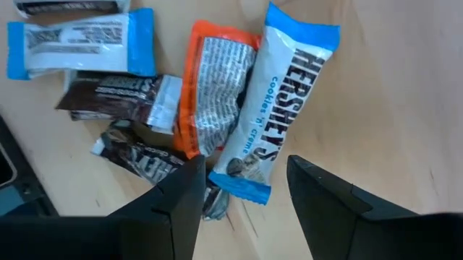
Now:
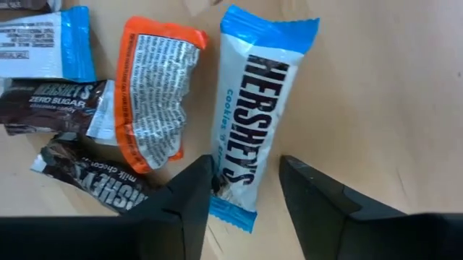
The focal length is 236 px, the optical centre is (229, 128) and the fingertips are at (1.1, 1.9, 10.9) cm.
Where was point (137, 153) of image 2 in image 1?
[194, 142]
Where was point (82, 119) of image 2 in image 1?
[142, 109]
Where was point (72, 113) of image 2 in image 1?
[135, 103]
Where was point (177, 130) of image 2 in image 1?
[231, 123]
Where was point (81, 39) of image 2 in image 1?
[145, 37]
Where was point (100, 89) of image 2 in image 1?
[158, 83]
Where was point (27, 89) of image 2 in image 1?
[94, 81]
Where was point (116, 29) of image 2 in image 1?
[173, 29]
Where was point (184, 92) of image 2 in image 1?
[241, 90]
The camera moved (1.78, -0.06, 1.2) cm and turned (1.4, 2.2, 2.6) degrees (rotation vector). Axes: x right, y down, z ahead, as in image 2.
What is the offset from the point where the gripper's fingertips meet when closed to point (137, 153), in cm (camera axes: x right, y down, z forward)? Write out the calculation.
Same point in image 1: (194, 142)
Lens distortion: small
Corrected for the turn = (194, 142) rotated by (-1.4, -2.2, -2.6) degrees = (185, 150)
Disparity in x = 185 - 137 = 48 px
Pixels from centre = 185 - 229 = -44 px
Depth = (focal length * move right - pixels from centre * move ahead) / disparity = (236 * 1.78 - (-44) * 1.2) / 48 = (420.08 - (-52.8)) / 48 = 472.88 / 48 = 9.9 cm
Right of the camera = (x - centre x) * depth / focal length = (137 - 229) * 9.9 / 236 = -3.9 cm
Down from the camera = (y - centre y) * depth / focal length = (153 - 128) * 9.9 / 236 = 1.0 cm
From the fingertips = (right, down, depth) - fingertips = (-3.9, 1.0, 9.9) - (1.1, 1.9, 10.9) = (-5.0, -0.9, -1.0) cm
Between the fingers? maybe
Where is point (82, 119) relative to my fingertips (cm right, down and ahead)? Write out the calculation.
Same point in image 1: (142, 109)
Lens distortion: small
Corrected for the turn = (142, 109) rotated by (-1.4, -2.2, -2.6) degrees = (131, 119)
Disparity in x = 131 - 82 = 49 px
Pixels from centre = 131 - 229 = -98 px
Depth = (focal length * move right - pixels from centre * move ahead) / disparity = (236 * 1.78 - (-98) * 1.2) / 49 = (420.08 - (-117.6)) / 49 = 537.68 / 49 = 11.0 cm
Right of the camera = (x - centre x) * depth / focal length = (82 - 229) * 11.0 / 236 = -6.9 cm
Down from the camera = (y - centre y) * depth / focal length = (119 - 128) * 11.0 / 236 = -0.4 cm
From the fingertips = (right, down, depth) - fingertips = (-6.9, -0.4, 11.0) - (1.1, 1.9, 10.9) = (-8.0, -2.3, 0.1) cm
Between the fingers? no
